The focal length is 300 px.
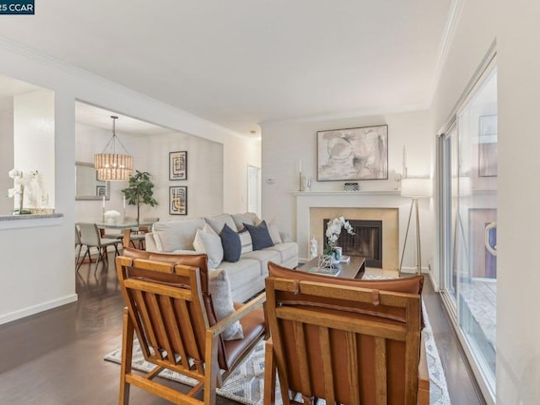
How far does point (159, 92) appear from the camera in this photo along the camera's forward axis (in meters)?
4.30

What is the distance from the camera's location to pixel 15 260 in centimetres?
304

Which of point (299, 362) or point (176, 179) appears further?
point (176, 179)

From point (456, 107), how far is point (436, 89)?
1455 mm

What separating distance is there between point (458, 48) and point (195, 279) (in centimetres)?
261

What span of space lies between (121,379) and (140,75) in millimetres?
3340

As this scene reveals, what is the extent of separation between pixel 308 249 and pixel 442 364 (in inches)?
133

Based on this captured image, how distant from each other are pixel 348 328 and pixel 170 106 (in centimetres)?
478

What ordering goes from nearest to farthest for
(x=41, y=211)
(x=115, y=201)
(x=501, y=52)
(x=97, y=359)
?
1. (x=501, y=52)
2. (x=97, y=359)
3. (x=41, y=211)
4. (x=115, y=201)

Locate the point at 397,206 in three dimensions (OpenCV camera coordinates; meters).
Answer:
(2.09, 0.07, 4.80)

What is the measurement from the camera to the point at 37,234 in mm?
3205

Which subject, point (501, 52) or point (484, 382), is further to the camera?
point (484, 382)

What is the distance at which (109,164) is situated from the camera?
5.25 metres

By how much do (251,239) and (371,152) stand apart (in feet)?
8.26

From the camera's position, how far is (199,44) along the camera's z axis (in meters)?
2.96

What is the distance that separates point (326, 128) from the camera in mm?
5375

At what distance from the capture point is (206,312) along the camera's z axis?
145cm

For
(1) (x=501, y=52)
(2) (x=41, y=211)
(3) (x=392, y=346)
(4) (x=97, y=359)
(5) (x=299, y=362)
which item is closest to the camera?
(3) (x=392, y=346)

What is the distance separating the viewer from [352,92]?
424 centimetres

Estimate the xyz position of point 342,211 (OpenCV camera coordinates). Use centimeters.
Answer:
(129, 16, 525)

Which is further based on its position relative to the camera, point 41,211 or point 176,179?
point 176,179

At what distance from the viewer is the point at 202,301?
4.56 ft

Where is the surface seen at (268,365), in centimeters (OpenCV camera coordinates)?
(0, 67, 124)
